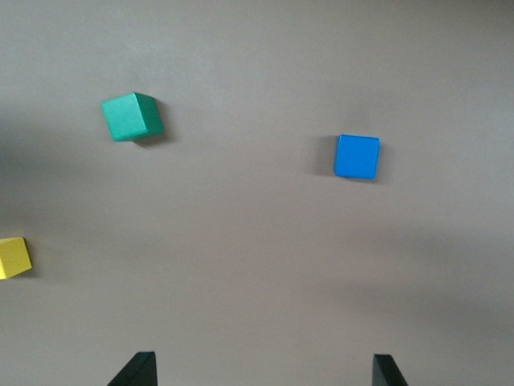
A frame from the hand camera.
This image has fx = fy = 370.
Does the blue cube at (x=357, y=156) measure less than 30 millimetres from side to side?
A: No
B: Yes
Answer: A
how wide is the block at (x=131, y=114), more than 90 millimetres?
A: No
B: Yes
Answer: A
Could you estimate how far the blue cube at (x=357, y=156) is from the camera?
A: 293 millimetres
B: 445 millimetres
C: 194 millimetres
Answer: B
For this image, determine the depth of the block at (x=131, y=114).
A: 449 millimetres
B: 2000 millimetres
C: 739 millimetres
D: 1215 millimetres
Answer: A
